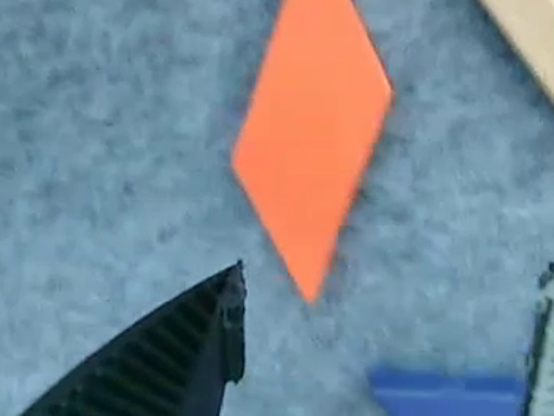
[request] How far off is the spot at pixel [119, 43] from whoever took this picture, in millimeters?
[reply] 141 millimeters.
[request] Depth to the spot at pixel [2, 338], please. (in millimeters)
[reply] 173 millimeters.
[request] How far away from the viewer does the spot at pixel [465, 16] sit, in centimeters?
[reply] 13.4 centimeters.
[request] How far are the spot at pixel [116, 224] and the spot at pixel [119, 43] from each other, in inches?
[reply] 1.6 inches.
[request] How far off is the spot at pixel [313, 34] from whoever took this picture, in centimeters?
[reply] 12.9 centimeters.
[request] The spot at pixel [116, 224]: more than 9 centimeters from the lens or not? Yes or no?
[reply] Yes.
